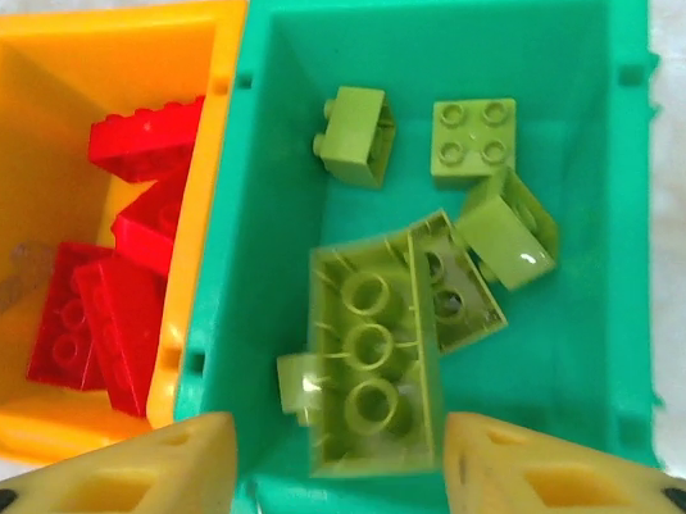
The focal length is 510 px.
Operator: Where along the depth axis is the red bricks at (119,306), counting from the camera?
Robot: 20 centimeters
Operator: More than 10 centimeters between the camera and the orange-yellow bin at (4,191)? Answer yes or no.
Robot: Yes
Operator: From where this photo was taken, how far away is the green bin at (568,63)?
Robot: 16 centimeters
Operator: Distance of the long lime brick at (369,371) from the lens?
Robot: 15 centimeters
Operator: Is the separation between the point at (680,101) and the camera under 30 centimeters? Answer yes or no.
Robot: Yes
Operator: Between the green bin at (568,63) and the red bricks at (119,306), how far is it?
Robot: 18 centimeters
